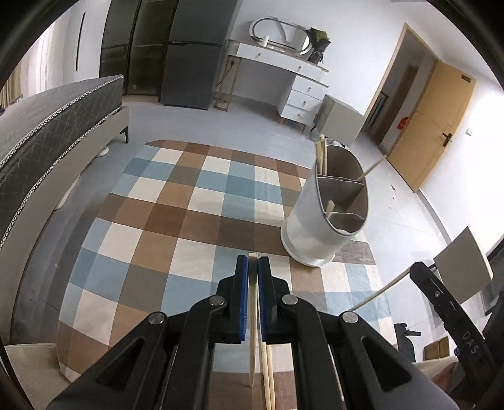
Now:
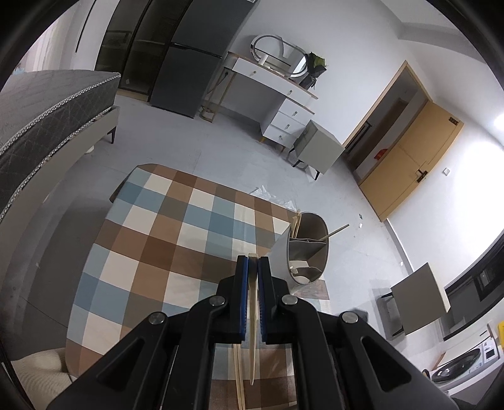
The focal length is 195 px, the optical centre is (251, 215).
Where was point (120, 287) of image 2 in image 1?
[119, 259]
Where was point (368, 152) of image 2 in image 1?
[390, 123]
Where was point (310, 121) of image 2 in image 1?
[326, 96]
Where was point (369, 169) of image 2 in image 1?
[394, 140]
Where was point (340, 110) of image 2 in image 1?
[353, 82]
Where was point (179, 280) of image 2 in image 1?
[189, 247]
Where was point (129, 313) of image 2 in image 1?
[127, 288]
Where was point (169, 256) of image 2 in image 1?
[179, 221]
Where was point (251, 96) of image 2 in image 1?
[261, 81]
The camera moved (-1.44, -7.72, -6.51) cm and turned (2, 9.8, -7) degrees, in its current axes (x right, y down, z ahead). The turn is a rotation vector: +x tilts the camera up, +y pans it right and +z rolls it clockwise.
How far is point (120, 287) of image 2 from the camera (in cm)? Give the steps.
Same point in image 1: (119, 259)
Lens distortion: too large to triangulate
Estimated depth ≈ 26.0 cm
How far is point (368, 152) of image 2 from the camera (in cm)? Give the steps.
Same point in image 1: (390, 123)
Lens distortion: too large to triangulate
Estimated depth ≈ 333.3 cm
